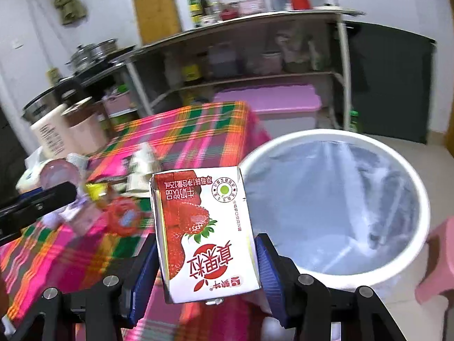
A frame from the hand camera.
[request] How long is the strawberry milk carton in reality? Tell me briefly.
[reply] Approximately 6.8 centimetres.
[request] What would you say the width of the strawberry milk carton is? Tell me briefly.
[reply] Something like 4.8 centimetres.
